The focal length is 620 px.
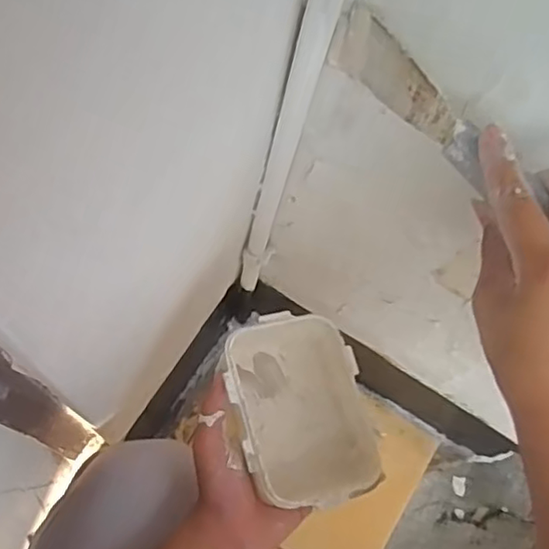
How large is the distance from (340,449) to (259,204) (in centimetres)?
25.5

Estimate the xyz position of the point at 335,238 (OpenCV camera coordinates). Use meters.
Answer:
(0.057, -0.033, 0.628)

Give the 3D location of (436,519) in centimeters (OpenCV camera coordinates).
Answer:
(28.1, 43.5, 109.8)

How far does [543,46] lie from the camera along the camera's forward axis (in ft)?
1.17

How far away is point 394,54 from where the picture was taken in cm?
38.9

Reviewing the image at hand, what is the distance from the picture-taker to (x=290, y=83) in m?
0.46

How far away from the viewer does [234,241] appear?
0.65m

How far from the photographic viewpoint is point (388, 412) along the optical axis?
90.3 cm

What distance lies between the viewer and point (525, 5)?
34.4 cm

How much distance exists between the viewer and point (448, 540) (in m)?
1.09

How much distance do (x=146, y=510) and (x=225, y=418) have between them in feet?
0.33

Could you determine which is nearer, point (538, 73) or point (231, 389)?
point (538, 73)

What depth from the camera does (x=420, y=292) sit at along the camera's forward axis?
0.62 m

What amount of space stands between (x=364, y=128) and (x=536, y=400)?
0.746 ft

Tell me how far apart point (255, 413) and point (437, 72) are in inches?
10.78

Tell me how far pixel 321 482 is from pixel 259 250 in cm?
30.2

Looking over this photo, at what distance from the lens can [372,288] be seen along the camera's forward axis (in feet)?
2.18

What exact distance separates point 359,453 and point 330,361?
7.6cm

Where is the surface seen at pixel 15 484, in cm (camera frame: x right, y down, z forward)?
(-29.5, 24.0, 65.5)
